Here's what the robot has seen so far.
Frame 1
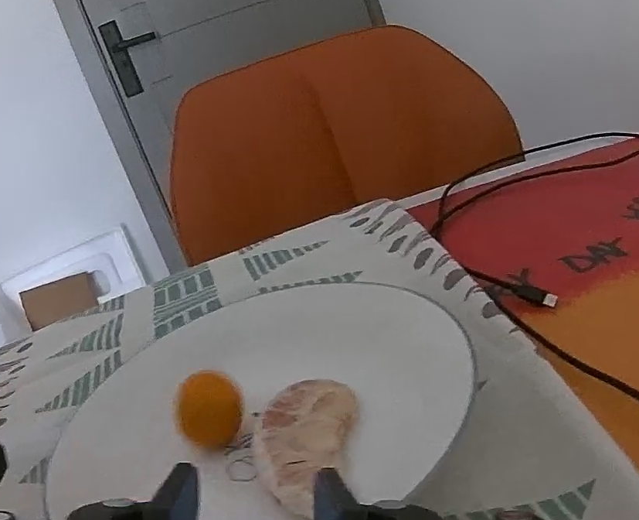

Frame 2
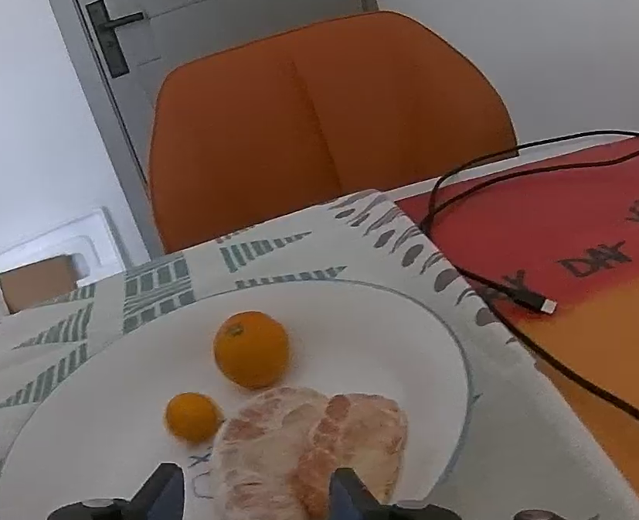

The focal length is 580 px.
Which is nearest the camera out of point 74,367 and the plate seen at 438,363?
The plate seen at 438,363
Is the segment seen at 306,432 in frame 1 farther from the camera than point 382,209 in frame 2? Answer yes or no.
No
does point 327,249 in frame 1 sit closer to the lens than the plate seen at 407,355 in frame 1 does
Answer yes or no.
No
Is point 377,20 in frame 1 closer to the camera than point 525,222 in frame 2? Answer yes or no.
No
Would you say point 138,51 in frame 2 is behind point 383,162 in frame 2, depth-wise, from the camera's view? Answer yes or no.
Yes
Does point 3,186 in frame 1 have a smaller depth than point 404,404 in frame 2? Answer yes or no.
No
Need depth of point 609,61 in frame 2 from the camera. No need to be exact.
About 785 mm
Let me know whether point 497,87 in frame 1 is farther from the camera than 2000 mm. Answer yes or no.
No
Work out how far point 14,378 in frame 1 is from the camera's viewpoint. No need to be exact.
About 435 mm
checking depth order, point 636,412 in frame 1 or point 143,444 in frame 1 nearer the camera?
Point 636,412 in frame 1
